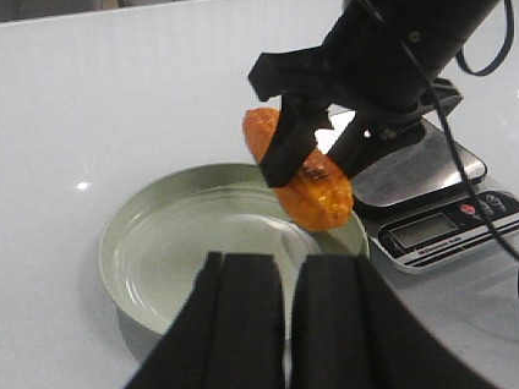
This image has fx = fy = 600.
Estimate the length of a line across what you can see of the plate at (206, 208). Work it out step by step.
Actual size ≈ 19.4 cm
Edges: (100, 247), (366, 252)
Apparent size = √((366 - 100)² + (252 - 247)²) = 266 px
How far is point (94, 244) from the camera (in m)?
0.47
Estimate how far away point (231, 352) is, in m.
0.08
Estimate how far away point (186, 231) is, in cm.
48.0
